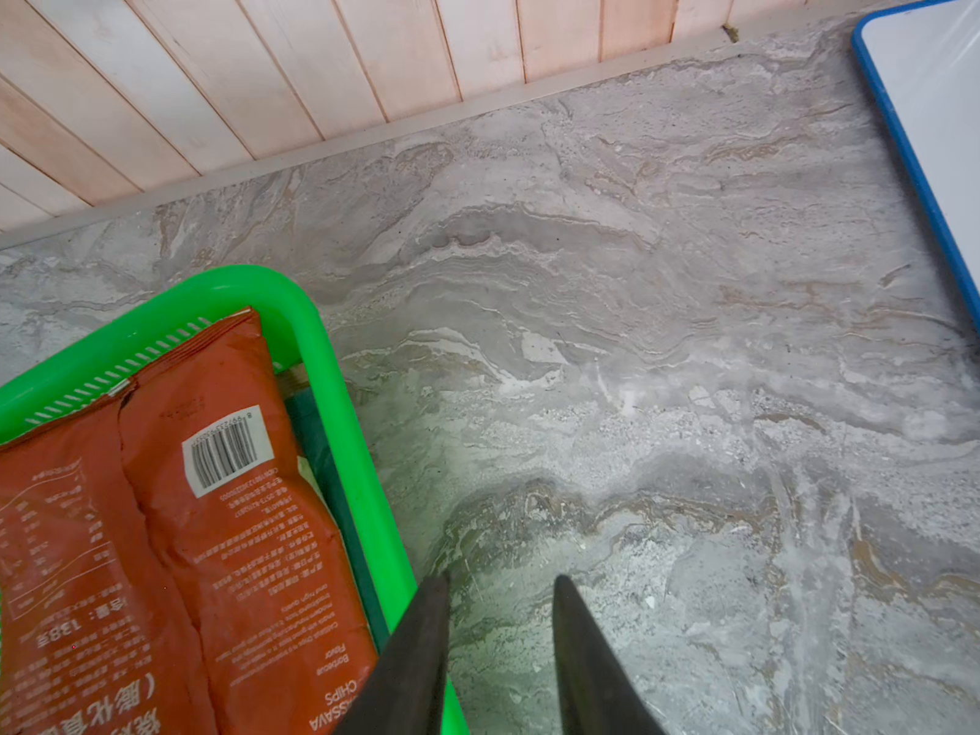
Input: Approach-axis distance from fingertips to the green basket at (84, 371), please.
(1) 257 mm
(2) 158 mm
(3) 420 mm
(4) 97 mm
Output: (2) 158 mm
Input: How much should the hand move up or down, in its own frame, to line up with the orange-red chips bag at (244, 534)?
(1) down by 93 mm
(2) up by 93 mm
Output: (1) down by 93 mm
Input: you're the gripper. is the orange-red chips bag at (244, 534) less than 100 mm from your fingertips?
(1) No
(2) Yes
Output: (1) No
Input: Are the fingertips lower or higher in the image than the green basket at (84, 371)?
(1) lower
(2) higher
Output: (1) lower
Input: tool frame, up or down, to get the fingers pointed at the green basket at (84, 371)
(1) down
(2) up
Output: (1) down
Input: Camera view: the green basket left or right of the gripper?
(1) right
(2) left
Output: (2) left
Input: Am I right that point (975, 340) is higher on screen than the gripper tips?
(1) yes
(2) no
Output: (1) yes
